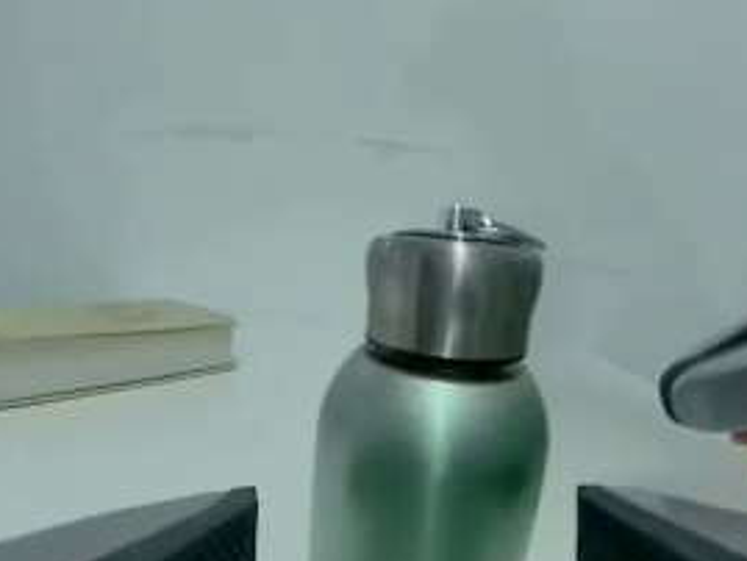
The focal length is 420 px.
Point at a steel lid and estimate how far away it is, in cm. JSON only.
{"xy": [459, 290], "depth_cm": 10.4}
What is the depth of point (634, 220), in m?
0.680
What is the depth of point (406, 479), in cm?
10.1
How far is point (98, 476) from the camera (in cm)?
17.9
